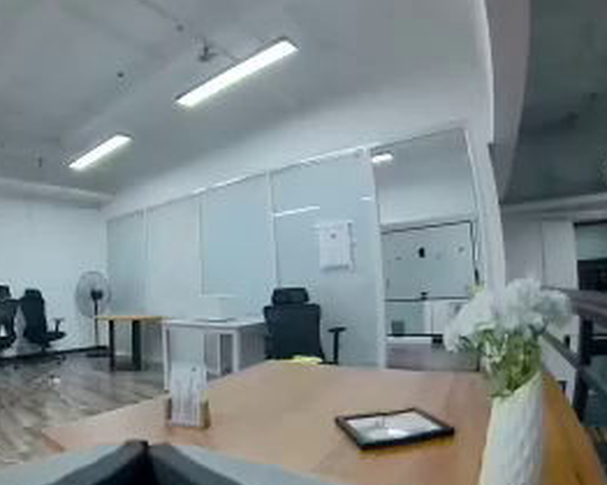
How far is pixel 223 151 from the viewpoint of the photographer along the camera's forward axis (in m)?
4.586

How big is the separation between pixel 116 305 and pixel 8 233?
7.099 feet

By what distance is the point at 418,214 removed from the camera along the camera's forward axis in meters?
4.217

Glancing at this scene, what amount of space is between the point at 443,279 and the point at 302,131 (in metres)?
2.316

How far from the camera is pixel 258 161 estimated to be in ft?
14.261

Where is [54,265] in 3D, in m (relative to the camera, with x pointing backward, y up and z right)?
(-4.545, -0.328, -3.848)

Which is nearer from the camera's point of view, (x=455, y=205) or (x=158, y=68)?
(x=158, y=68)

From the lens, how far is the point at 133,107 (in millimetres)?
3978

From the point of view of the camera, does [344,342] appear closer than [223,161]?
Yes

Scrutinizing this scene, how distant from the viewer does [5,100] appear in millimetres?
3100

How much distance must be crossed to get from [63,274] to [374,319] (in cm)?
457.5

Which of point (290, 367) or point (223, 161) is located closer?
point (290, 367)

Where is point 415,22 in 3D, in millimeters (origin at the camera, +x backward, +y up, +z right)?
(-3330, 2042, 1203)

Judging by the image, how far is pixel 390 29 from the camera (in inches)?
134.22

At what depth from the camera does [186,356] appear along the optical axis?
431.4cm

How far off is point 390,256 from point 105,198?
180.84 inches

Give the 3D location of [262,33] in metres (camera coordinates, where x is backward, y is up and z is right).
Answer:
(-3.275, 2.026, -0.257)

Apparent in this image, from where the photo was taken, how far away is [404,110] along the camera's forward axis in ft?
12.173

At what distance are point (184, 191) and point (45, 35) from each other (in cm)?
272.6

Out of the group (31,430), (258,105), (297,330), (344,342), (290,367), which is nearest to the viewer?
(290,367)

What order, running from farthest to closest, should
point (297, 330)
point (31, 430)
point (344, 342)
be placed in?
point (344, 342), point (297, 330), point (31, 430)

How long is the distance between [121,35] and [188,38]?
2.228 feet

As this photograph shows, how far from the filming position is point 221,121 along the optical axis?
452.7 centimetres
